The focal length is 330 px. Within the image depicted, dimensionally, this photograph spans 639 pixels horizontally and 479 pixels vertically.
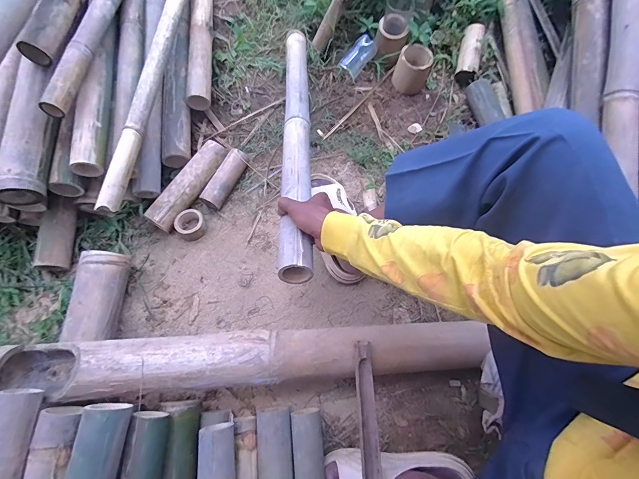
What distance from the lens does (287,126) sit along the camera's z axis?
674 mm

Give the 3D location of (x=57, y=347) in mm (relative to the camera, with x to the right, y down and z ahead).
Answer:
(-423, 174, 535)

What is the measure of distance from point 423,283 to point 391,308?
0.324 m

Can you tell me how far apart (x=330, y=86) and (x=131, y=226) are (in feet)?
2.024

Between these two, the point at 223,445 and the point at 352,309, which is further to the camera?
the point at 352,309

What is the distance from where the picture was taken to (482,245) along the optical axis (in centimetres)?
35.5

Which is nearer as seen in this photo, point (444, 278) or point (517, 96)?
point (444, 278)

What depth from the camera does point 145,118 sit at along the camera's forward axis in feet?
2.224

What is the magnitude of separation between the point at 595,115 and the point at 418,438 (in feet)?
2.368

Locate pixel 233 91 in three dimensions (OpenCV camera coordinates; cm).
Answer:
(-23.1, -40.0, 89.4)

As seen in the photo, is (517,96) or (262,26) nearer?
(517,96)

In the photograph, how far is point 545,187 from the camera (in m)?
0.349

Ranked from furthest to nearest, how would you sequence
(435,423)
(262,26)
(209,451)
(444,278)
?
(262,26)
(435,423)
(209,451)
(444,278)

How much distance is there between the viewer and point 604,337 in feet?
0.732

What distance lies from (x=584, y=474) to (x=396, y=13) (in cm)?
91.5

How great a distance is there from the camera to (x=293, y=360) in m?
0.555

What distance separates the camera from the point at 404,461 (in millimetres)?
563

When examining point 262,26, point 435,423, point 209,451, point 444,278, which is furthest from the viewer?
point 262,26

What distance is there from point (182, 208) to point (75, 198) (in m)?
0.224

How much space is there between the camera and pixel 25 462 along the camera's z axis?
1.518 feet

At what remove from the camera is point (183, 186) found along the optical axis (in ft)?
2.472

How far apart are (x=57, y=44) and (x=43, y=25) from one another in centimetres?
3.4

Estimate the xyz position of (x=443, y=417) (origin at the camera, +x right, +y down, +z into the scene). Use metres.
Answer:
(0.239, 0.343, 0.640)
